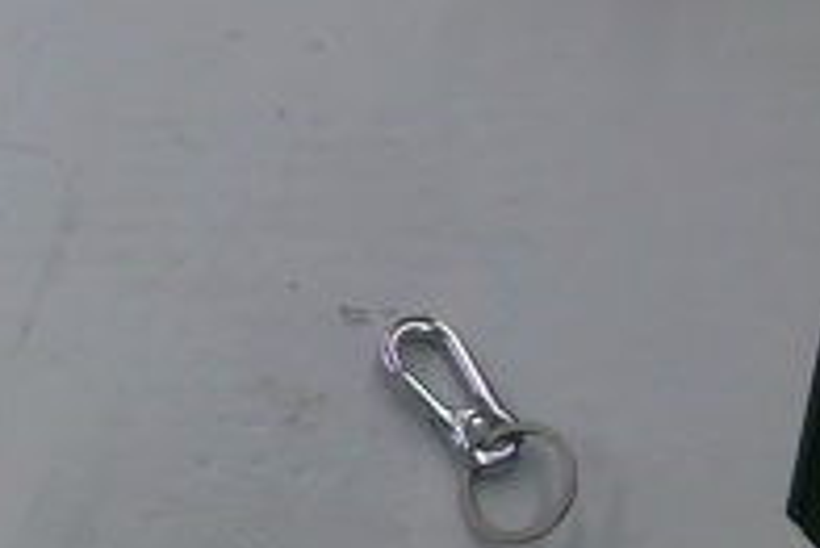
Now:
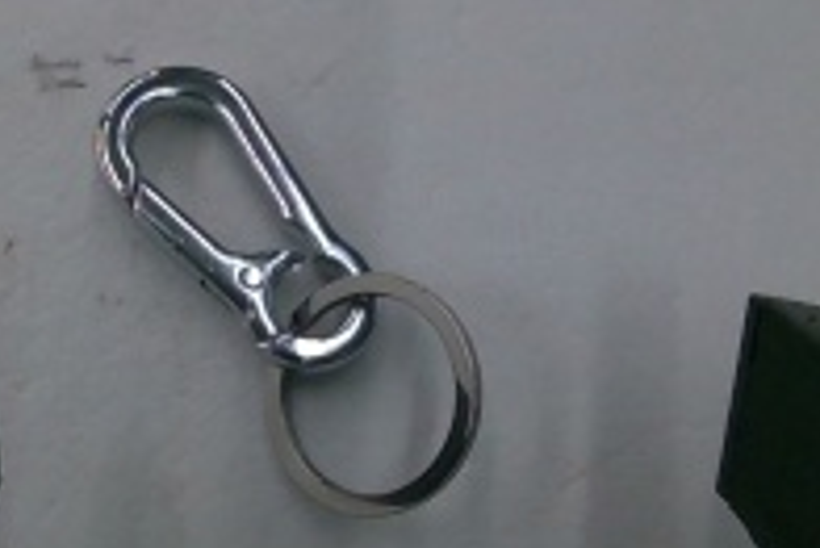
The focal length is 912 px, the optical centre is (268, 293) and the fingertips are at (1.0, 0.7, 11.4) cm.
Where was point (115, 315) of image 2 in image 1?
[378, 438]
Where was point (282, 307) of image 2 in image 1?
[472, 438]
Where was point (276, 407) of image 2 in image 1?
[465, 488]
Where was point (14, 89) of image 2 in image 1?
[330, 321]
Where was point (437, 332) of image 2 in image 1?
[557, 451]
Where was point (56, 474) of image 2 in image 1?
[341, 518]
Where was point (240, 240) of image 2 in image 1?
[452, 402]
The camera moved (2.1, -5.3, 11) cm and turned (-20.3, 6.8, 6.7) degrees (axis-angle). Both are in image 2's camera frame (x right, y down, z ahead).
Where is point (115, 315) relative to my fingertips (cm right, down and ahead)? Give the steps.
Same point in image 1: (378, 438)
Lens distortion: small
Corrected for the turn = (378, 438) rotated by (20.3, -6.8, -6.7) degrees = (266, 104)
Disparity in y = 104 - 315 = -211 px
Pixels from centre = 104 - 293 = -189 px
Depth = (focal length * move down - pixels from centre * move ahead) / disparity = (912 * (-5.3) - (-189) * 11) / (-211) = (-4833.6 - (-2079)) / (-211) = -2754.6 / (-211) = 13.1 cm
Right of the camera = (x - centre x) * depth / focal length = (115 - 268) * 13.1 / 912 = -2.2 cm
Down from the camera = (y - centre y) * depth / focal length = (315 - 293) * 13.1 / 912 = 0.3 cm
Offset = (right, down, depth) - fingertips = (-2.2, 0.3, 13.1) - (1.0, 0.7, 11.4) = (-3.2, -0.4, 1.7) cm
Between the fingers? no
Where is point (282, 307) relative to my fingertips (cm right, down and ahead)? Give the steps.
Same point in image 1: (472, 438)
Lens distortion: small
Corrected for the turn = (472, 438) rotated by (20.3, -6.8, -6.7) degrees = (358, 94)
Disparity in y = 94 - 307 = -213 px
Pixels from centre = 94 - 293 = -199 px
Depth = (focal length * move down - pixels from centre * move ahead) / disparity = (912 * (-5.3) - (-199) * 11) / (-213) = (-4833.6 - (-2189)) / (-213) = -2644.6 / (-213) = 12.4 cm
Right of the camera = (x - centre x) * depth / focal length = (282 - 268) * 12.4 / 912 = 0.2 cm
Down from the camera = (y - centre y) * depth / focal length = (307 - 293) * 12.4 / 912 = 0.2 cm
Offset = (right, down, depth) - fingertips = (0.2, 0.2, 12.4) - (1.0, 0.7, 11.4) = (-0.8, -0.5, 1.0) cm
Between the fingers? maybe
